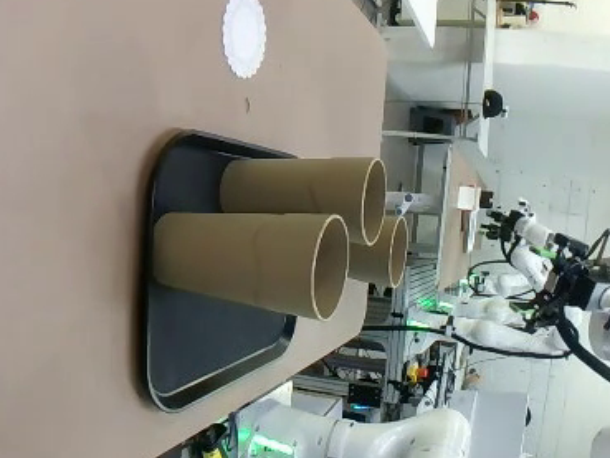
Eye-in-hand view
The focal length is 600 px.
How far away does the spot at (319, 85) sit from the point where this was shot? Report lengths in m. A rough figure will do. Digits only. 0.94
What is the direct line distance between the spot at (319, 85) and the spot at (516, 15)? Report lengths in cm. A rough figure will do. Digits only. 365
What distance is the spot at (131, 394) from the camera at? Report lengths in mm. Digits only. 514
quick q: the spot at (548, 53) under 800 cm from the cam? yes
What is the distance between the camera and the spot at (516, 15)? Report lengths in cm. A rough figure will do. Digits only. 400
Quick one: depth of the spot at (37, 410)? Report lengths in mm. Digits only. 393
